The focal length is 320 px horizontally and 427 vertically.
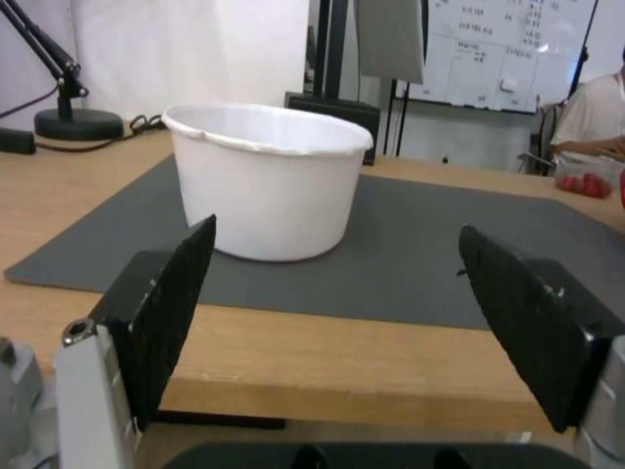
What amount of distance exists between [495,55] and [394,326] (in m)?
3.070

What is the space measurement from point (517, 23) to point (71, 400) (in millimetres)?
3345

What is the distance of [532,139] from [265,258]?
2.354 metres

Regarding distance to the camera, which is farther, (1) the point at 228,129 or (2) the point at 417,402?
(1) the point at 228,129

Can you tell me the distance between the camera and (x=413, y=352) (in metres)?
0.236

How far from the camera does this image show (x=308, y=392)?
8.04 inches

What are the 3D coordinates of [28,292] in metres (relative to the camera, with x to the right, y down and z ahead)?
(-0.214, 0.033, 0.236)

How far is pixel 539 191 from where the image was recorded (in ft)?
2.328

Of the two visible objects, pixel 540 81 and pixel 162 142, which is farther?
pixel 540 81

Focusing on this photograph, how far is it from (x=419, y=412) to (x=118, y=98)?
0.835m

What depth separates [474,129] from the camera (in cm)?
301.5

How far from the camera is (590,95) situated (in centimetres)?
175.9

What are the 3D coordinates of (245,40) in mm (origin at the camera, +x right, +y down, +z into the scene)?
(-156, -345, 744)

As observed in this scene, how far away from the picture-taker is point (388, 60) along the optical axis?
72.67 inches

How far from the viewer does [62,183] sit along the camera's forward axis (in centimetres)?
40.9

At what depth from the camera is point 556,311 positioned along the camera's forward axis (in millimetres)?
82

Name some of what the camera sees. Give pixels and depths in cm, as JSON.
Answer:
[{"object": "dark mat", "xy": [403, 254], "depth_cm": 36.2}]

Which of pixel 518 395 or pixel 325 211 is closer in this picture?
pixel 518 395
